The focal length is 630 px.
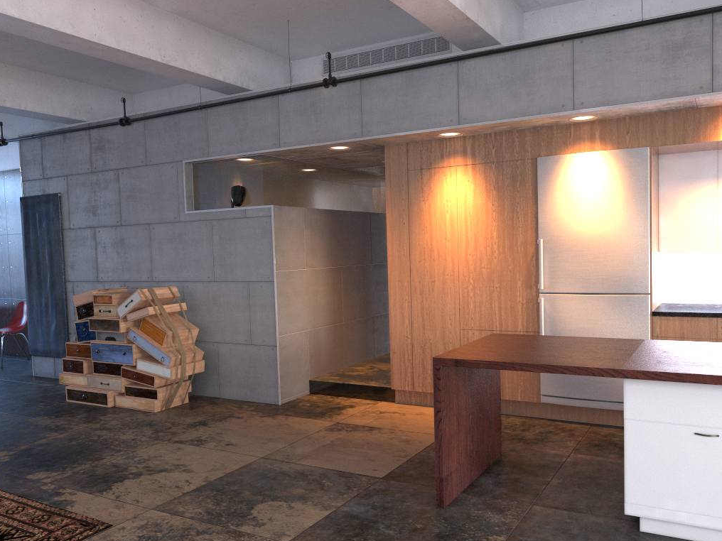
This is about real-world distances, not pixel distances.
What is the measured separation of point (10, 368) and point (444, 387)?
8291 mm

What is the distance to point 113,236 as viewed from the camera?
8037mm

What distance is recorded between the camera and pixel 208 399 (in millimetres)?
7179

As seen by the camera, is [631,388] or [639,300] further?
[639,300]

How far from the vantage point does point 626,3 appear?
5.80m

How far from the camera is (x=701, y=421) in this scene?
325cm

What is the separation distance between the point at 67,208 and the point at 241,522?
19.9 feet

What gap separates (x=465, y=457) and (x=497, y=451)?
679 mm

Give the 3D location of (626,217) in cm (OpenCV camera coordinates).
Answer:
(227, -45, 531)

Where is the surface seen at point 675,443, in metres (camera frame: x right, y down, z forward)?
(1.70, 0.94, 3.32)

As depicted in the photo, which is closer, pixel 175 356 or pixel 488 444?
pixel 488 444

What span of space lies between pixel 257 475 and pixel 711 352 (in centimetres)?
321

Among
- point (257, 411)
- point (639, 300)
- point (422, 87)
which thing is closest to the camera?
point (639, 300)

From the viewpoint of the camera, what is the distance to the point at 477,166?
6034mm

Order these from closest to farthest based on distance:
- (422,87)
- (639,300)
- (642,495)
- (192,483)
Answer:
(642,495) → (192,483) → (639,300) → (422,87)

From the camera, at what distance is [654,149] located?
5.36 m

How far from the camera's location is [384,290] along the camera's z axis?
347 inches

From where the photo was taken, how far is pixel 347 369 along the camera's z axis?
780cm

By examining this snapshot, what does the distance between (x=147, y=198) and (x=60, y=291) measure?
205cm

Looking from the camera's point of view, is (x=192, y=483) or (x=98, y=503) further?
(x=192, y=483)

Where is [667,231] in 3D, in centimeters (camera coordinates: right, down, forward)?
(282, -36, 568)

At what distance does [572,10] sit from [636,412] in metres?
4.25

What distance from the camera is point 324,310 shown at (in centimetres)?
753
